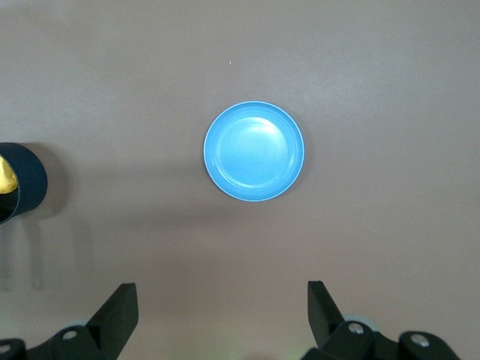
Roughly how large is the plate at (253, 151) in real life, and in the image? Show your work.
True size: about 19.7 cm
Opposite edges: (254, 101), (254, 201)
Size in the image = 201 - 101 = 100 px
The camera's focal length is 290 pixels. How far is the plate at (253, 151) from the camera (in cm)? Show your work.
Depth = focal length * true size / size in the image = 290 * 19.7 / 100 = 57.1 cm
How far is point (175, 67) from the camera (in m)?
0.571
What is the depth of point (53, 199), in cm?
64.8
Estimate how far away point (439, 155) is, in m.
0.560
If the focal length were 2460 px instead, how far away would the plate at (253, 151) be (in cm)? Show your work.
Depth = focal length * true size / size in the image = 2460 * 19.7 / 100 = 484.6 cm
